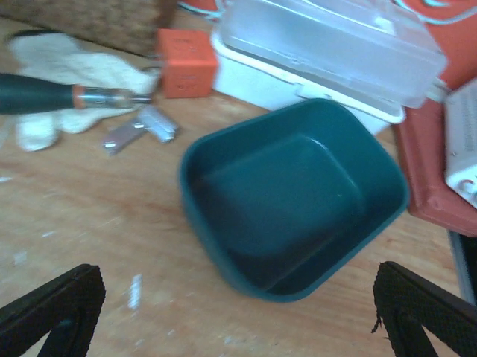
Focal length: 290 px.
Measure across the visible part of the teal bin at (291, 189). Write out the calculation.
Real size ≈ 16.2 cm
Opposite edges: (230, 127), (345, 262)
Size in pixels = √((345 − 230)² + (262 − 127)²) = 177 px
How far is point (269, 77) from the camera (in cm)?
35.2
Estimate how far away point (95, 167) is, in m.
0.290
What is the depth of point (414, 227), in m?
0.389
